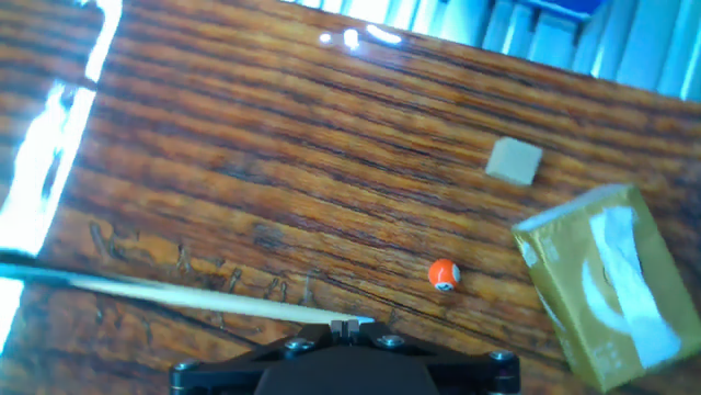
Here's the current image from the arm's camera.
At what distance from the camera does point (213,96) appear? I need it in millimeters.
423 mm

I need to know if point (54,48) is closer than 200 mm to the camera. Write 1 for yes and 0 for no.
0

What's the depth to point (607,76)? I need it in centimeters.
43.7 cm

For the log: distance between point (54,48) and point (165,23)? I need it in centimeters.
9.6 cm

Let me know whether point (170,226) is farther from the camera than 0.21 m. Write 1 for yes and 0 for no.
1

